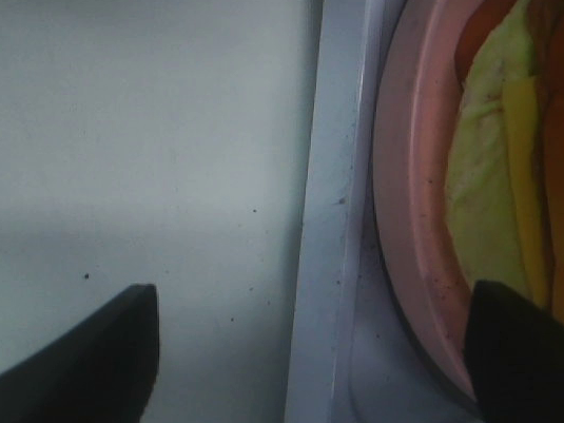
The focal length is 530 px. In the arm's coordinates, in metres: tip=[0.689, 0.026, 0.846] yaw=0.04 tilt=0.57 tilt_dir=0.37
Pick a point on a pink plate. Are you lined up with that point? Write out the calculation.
Pink plate: at (408, 216)
Spot straight below the gripper: (179, 226)
Error right in the picture ≈ 0.052 m
Error up in the picture ≈ 0.012 m
Picture right, in the arm's axes = (cos(yaw), sin(yaw)) = (cos(0.04), sin(0.04)) = (0.999, 0.040)
Picture up, in the arm's axes = (-sin(yaw), cos(yaw)) = (-0.040, 0.999)
Move = error right · picture right + error up · picture up = 0.052 · (0.999, 0.040) + 0.012 · (-0.040, 0.999) = (0.051, 0.014) m
Goal = tip + move = (0.689, 0.026) + (0.051, 0.014) = (0.740, 0.040) m
Length of the move = √(0.051² + 0.014²) = 0.053 m
Lined up (within 0.02 m)? 0.053 ≥ 0.02, so no
